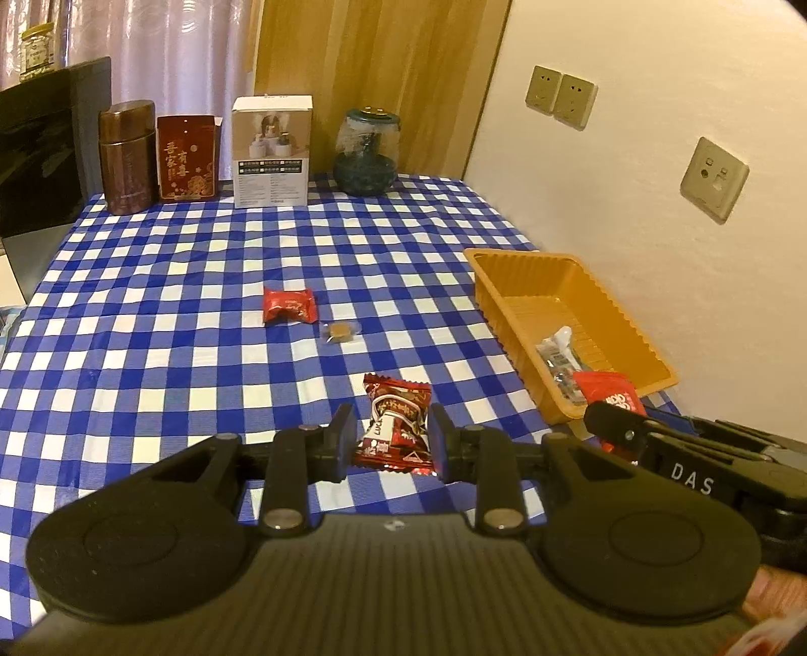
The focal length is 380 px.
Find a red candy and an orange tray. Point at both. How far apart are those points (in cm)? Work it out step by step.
Red candy: pixel (290, 304), depth ≈ 42.1 cm
Orange tray: pixel (528, 292), depth ≈ 54.8 cm
Gap across the image ≈ 32.6 cm
Depth gap = 54.8 - 42.1 = 12.7 cm
Total distance = √(gap across the image² + depth gap²) = √(32.6² + 12.7²) = 35.0 cm
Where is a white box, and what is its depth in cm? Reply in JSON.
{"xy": [270, 126], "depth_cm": 53.1}
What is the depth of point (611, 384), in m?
0.197
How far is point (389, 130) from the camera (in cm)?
63.7
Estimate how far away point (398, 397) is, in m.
0.155
